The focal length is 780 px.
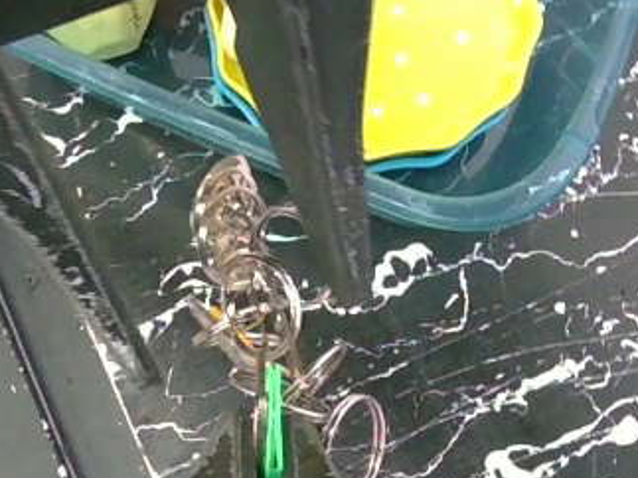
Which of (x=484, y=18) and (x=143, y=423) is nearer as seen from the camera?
(x=143, y=423)

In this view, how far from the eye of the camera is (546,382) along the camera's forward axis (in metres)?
0.449

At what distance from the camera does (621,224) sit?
1.598 ft

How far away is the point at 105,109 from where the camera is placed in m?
0.489

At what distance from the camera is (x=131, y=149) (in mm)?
481

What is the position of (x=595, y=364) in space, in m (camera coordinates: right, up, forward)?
(0.161, -0.074, 0.455)

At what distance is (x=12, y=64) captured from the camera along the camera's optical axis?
49.7 cm

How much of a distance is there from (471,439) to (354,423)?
0.067m

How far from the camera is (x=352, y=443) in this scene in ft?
1.405

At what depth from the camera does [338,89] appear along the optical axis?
134mm

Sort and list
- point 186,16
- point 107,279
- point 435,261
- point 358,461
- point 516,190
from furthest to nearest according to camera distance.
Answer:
point 186,16
point 435,261
point 358,461
point 516,190
point 107,279

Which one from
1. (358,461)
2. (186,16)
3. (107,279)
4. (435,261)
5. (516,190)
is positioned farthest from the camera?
(186,16)

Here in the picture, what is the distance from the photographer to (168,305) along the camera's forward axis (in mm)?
448

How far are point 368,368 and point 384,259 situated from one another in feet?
0.220

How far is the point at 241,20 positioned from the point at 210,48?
36.4 cm

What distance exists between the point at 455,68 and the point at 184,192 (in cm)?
17.8

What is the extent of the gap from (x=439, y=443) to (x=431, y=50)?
23.4 cm

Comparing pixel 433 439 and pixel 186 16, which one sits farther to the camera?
pixel 186 16

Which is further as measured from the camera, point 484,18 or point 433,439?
point 484,18

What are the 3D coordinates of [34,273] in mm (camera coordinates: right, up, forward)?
(-170, -21, 454)

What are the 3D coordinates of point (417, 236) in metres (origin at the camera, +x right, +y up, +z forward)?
(0.059, 0.001, 0.474)

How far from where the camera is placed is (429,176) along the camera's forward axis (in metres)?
0.481

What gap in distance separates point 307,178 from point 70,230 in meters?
0.046
